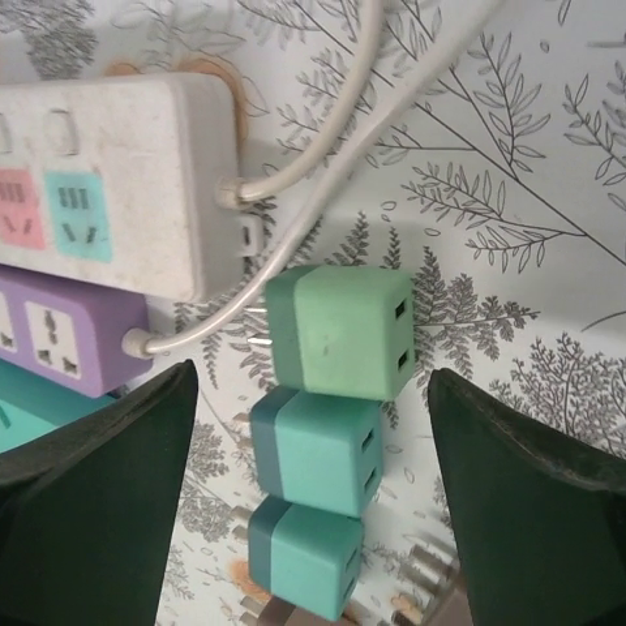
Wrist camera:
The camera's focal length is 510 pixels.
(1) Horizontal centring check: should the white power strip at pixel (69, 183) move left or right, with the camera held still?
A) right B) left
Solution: A
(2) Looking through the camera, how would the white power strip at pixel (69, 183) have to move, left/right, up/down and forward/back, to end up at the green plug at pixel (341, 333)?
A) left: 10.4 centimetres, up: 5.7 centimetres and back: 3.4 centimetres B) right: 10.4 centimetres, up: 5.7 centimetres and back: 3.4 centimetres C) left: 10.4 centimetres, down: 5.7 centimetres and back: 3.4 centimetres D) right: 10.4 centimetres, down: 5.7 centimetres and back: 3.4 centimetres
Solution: D
